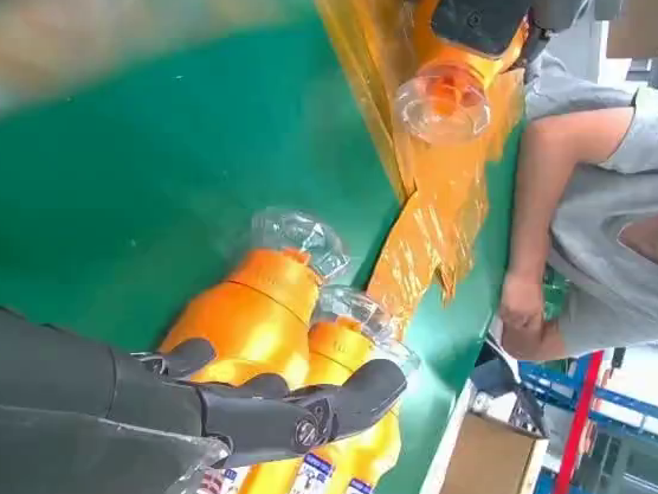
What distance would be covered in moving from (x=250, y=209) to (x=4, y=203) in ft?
0.494

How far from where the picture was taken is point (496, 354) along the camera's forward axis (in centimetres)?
86.4

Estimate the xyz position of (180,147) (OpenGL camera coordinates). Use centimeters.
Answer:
(-7.7, 5.2, -25.9)

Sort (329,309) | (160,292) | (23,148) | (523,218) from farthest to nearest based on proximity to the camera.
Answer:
(523,218), (329,309), (160,292), (23,148)

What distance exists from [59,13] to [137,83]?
45mm

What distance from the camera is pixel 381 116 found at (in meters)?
0.427

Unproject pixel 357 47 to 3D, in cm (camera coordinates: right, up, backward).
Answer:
(2.0, 14.4, -37.4)

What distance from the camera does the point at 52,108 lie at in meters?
0.198

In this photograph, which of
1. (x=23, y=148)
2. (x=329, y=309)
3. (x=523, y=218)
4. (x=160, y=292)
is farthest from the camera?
(x=523, y=218)

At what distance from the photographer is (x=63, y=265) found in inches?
8.59

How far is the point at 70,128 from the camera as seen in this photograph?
20.6 centimetres

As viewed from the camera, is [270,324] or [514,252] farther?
[514,252]

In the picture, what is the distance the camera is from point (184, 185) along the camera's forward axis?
10.53 inches

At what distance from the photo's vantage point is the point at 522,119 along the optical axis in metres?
0.779

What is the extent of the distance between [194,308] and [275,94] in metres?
0.140

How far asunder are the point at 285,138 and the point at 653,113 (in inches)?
24.86

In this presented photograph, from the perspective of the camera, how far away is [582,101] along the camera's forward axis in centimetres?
87.0

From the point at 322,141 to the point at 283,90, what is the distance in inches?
2.32

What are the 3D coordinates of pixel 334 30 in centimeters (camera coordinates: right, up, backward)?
(0.3, 14.5, -34.6)

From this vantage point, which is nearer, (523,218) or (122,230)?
(122,230)

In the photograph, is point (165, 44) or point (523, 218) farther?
point (523, 218)

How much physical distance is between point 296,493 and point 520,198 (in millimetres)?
640

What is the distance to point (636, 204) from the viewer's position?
0.813m
